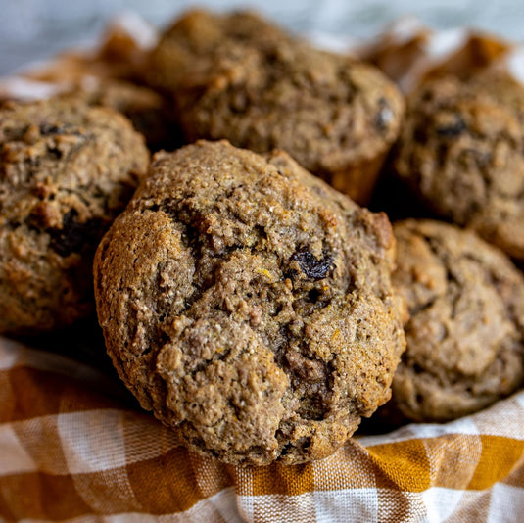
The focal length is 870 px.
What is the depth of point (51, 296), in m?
0.219
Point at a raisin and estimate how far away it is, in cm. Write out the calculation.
Pixel: (74, 234)
Endpoints: (50, 243), (103, 224)
Span in the image = √((103 − 50)² + (243 − 224)²) = 56 px
Real span ≈ 1.4 cm
Distance = focal length × real span / span in the image = 870 × 1.4 / 56 = 21.8 cm
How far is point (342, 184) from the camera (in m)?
0.255
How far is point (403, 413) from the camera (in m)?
0.233
